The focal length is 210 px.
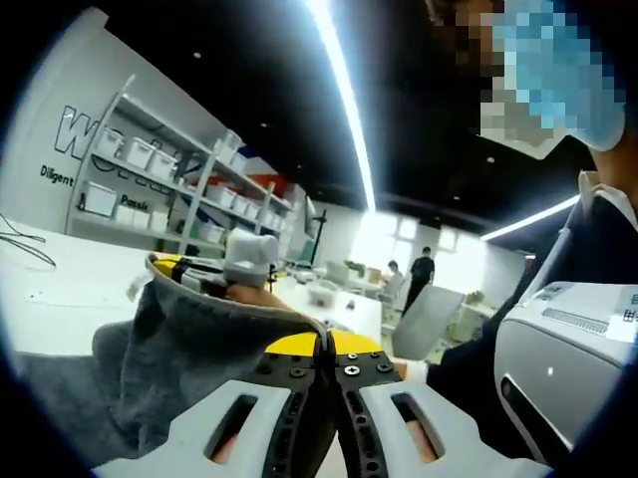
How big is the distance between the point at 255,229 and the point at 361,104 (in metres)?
2.593

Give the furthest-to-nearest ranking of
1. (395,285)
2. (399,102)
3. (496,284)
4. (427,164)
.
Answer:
(496,284), (395,285), (427,164), (399,102)

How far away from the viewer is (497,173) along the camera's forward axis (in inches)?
89.02

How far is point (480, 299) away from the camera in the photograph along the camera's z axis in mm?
3525

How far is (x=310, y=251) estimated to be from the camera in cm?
220.6

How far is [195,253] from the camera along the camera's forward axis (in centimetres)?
281.9

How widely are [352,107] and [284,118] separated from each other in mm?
1210

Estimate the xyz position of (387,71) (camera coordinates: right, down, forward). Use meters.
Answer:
(0.626, -1.640, 1.530)

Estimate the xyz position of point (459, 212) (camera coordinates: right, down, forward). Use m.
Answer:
(3.130, -0.588, 4.152)

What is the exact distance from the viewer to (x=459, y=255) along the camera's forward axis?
16.113ft

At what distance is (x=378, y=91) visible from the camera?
1.869 metres

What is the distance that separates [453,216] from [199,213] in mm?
5313

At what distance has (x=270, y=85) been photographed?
2015 mm

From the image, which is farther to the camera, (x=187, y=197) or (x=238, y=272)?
(x=187, y=197)

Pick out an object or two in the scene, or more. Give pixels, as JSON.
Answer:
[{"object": "white table", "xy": [60, 300]}, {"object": "grey towel", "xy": [189, 349]}]

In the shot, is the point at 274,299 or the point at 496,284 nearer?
the point at 274,299

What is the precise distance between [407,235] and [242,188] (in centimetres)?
427.1

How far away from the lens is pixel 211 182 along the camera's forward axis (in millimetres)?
3065
